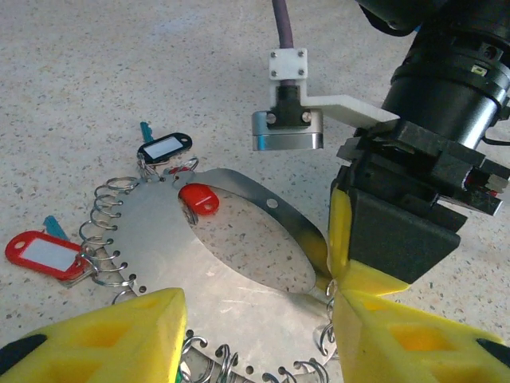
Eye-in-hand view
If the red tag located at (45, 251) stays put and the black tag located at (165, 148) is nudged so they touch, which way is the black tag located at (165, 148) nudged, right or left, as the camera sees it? Left
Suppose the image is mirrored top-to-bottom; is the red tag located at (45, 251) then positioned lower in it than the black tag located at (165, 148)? No
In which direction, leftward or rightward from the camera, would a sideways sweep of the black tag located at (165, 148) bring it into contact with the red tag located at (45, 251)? Leftward
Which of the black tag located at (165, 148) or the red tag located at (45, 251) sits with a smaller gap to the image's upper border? The black tag
